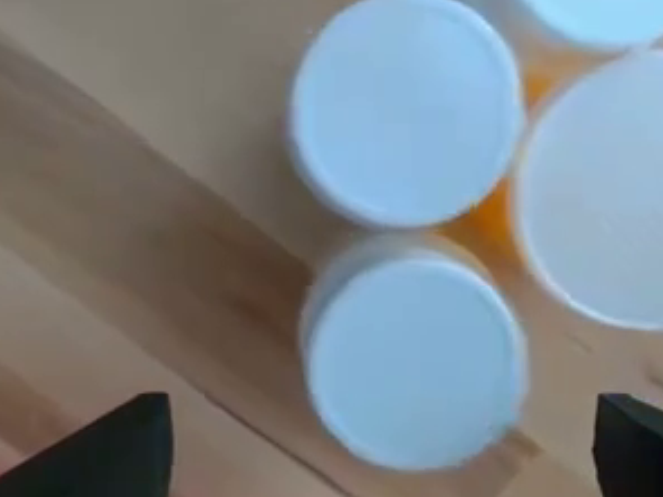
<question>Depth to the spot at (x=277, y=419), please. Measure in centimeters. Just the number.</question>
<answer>19.1</answer>
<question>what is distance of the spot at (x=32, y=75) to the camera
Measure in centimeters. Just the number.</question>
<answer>18.2</answer>
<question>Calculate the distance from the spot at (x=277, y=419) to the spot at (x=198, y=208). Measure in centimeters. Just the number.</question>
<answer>5.9</answer>
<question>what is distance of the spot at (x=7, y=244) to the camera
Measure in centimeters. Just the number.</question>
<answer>18.7</answer>
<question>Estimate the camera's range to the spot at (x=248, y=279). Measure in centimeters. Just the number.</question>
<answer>18.7</answer>
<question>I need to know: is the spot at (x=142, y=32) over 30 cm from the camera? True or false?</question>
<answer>False</answer>
